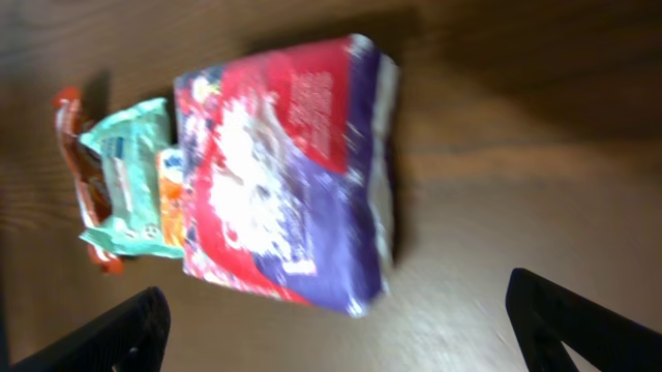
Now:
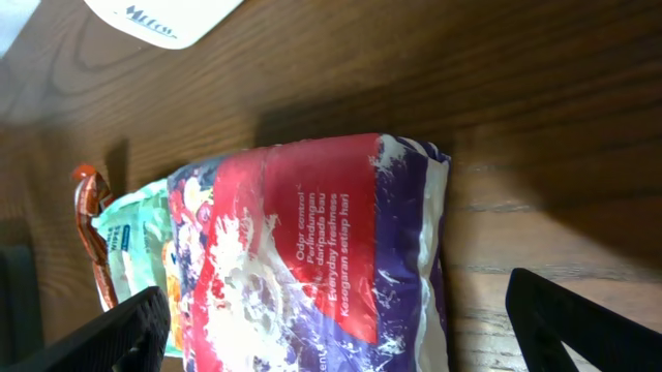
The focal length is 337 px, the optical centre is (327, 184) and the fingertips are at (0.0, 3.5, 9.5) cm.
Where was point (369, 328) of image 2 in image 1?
[340, 163]
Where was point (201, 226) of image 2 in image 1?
[207, 114]
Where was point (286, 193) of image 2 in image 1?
[282, 76]
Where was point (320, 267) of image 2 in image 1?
[306, 125]
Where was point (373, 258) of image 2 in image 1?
[345, 114]
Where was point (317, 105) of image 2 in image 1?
[298, 32]
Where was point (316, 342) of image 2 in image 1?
[301, 178]
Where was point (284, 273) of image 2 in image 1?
[280, 132]
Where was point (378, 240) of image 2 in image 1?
[349, 102]
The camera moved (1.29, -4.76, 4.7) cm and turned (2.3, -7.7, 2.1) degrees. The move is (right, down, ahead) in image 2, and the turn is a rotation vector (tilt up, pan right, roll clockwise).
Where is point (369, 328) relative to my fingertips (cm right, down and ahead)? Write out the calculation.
Match in image 1: (340, 163)
Lens distortion: small
With the camera's turn undone = (340, 163) rotated by (-2.3, 7.7, -2.1) degrees = (385, 175)
Shift in y = 175 - 328 = -153 px
Pixels from centre = 175 - 184 = -9 px
Depth = (focal length · move down - pixels from centre · move ahead) / shift = (337 · (-4.76) - (-9) · 4.7) / (-153) = (-1604.12 - (-42.3)) / (-153) = -1561.82 / (-153) = 10.2 cm
Right of the camera = (x - centre x) · depth / focal length = (369 - 327) · 10.2 / 337 = 1.3 cm
Down from the camera = (y - centre y) · depth / focal length = (328 - 184) · 10.2 / 337 = 4.4 cm
From the fingertips = (right, down, depth) - fingertips = (1.3, 4.4, 10.2) - (0.0, 3.5, 9.5) = (1.3, 0.9, 0.7) cm
Between the fingers? maybe
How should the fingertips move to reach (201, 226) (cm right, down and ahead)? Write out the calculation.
Match in image 1: (207, 114)
Lens distortion: small
With the camera's turn undone = (207, 114) rotated by (-2.3, 7.7, -2.1) degrees = (255, 134)
Shift in y = 134 - 226 = -92 px
Pixels from centre = 134 - 184 = -50 px
Depth = (focal length · move down - pixels from centre · move ahead) / shift = (337 · (-4.76) - (-50) · 4.7) / (-92) = (-1604.12 - (-235)) / (-92) = -1369.12 / (-92) = 14.9 cm
Right of the camera = (x - centre x) · depth / focal length = (201 - 327) · 14.9 / 337 = -5.6 cm
Down from the camera = (y - centre y) · depth / focal length = (226 - 184) · 14.9 / 337 = 1.9 cm
From the fingertips = (right, down, depth) - fingertips = (-5.6, 1.9, 14.9) - (0.0, 3.5, 9.5) = (-5.6, -1.6, 5.4) cm
Between the fingers? no
